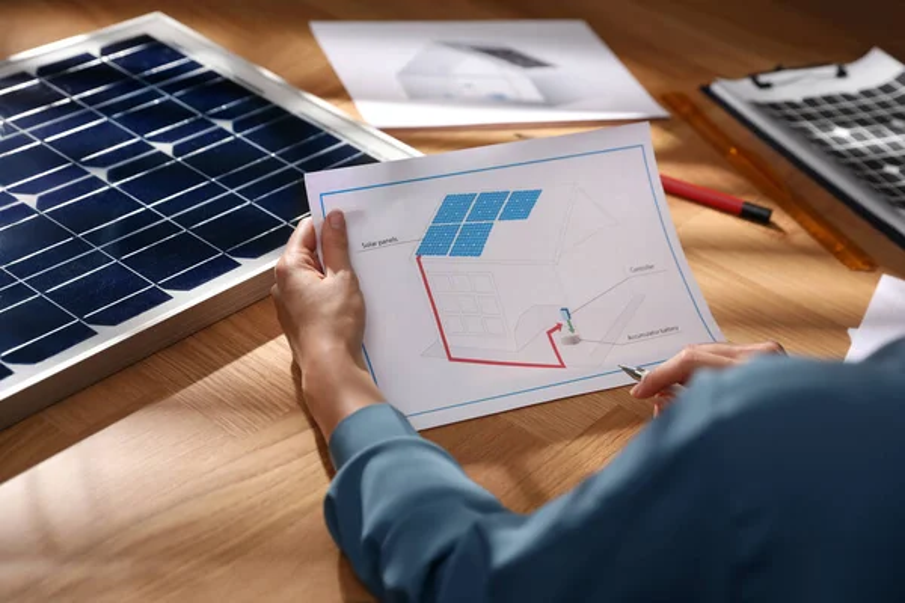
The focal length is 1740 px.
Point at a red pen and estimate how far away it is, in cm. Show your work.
Pixel: (717, 199)
Edges: (661, 180), (768, 217)
Apparent size = √((768 − 661)² + (217 − 180)²) = 113 px
Real size ≈ 11.0 cm
Depth = focal length × real size / apparent size = 1740 × 11.0 / 113 = 169.4 cm
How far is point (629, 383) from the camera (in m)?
1.44
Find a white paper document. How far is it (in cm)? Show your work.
Pixel: (515, 272)
Edges: (358, 275), (687, 266)
Apparent size = √((687 − 358)² + (275 − 266)²) = 329 px
Real size ≈ 28.0 cm
Depth = focal length × real size / apparent size = 1740 × 28.0 / 329 = 148.1 cm
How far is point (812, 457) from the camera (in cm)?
102.7
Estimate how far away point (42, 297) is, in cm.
141.5
